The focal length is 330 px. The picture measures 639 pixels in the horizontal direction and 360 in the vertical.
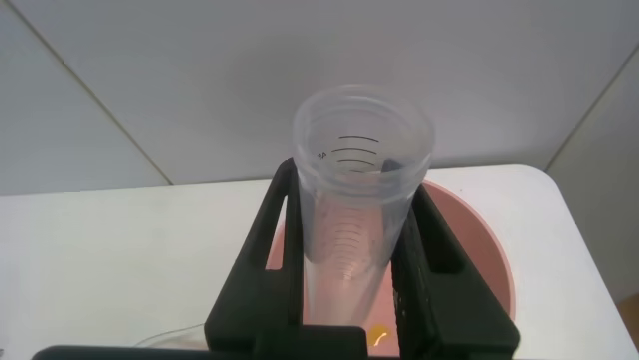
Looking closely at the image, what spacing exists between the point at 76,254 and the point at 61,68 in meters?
0.185

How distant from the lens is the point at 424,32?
210 mm

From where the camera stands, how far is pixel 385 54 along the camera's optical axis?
22.3cm

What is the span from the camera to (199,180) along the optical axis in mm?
346

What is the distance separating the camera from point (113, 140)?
296 millimetres

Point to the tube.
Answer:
(358, 190)

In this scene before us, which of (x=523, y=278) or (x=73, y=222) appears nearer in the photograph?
(x=523, y=278)

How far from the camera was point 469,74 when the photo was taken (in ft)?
0.774

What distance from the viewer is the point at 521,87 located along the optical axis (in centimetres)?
24.5

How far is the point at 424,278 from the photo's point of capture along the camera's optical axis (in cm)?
7.7

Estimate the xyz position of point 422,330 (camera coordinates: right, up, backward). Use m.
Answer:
(0.023, -0.032, -0.070)

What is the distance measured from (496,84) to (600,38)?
0.209 ft

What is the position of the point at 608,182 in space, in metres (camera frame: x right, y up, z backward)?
(0.308, 0.001, -0.338)

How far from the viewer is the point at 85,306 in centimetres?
28.9

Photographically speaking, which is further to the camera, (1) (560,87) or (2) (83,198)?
(2) (83,198)

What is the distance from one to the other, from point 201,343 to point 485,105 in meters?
0.299

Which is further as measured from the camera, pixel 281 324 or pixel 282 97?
pixel 282 97
